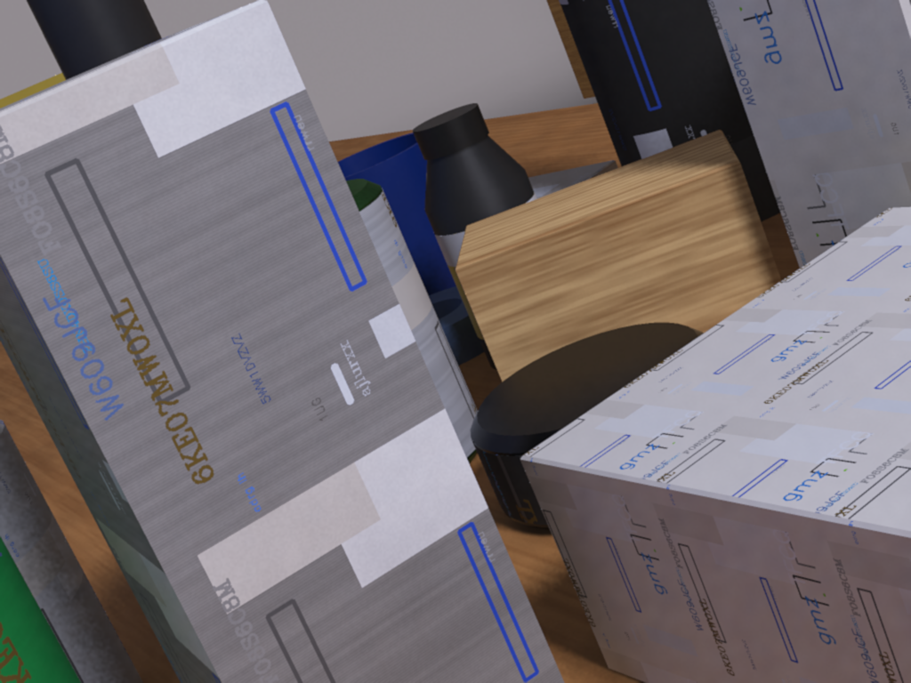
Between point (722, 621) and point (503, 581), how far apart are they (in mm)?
52

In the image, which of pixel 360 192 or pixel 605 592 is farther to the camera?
pixel 360 192

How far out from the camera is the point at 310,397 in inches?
11.94

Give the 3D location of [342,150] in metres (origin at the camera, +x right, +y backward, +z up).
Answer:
(-0.119, -1.487, 0.200)

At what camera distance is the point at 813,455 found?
0.936 feet

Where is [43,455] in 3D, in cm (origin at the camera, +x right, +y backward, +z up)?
(-23.1, -79.8, -6.4)

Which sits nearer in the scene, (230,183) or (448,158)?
(230,183)

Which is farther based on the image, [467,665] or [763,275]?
[763,275]

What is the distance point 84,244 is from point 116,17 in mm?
679

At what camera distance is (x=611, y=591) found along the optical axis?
13.46 inches

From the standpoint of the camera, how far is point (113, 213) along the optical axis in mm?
281

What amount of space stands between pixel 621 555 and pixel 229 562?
0.091 metres

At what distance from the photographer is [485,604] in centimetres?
32.7

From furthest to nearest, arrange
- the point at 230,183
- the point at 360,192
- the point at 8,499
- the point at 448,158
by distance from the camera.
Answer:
the point at 448,158
the point at 360,192
the point at 8,499
the point at 230,183

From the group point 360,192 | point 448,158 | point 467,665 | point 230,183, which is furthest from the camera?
point 448,158

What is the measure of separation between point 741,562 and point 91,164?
153 mm

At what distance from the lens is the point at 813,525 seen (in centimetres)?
26.5

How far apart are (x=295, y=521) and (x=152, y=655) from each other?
0.675 feet

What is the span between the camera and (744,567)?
0.291 m

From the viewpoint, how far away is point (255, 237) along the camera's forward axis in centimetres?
29.5

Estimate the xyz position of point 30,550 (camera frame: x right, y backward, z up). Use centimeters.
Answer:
(-12.1, -40.4, -6.0)

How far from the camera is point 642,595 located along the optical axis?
330 millimetres

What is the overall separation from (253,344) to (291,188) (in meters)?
0.033
